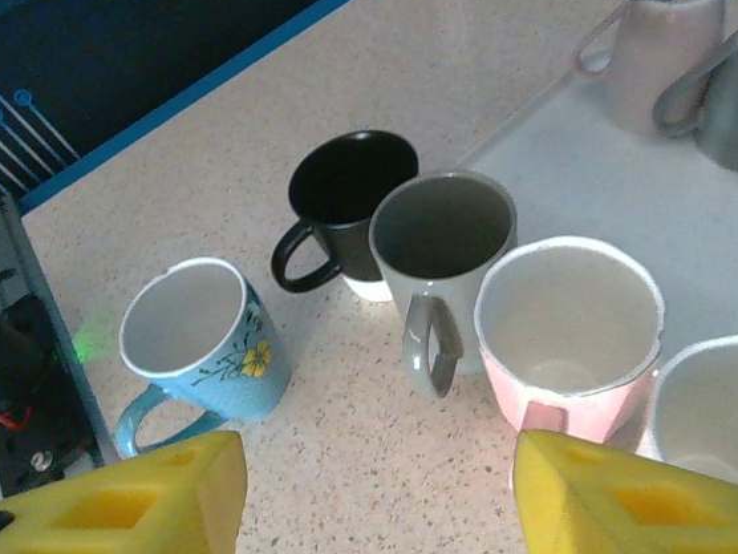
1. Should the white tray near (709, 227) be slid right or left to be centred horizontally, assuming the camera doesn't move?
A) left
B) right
A
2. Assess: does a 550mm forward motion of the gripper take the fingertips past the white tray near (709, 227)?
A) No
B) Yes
B
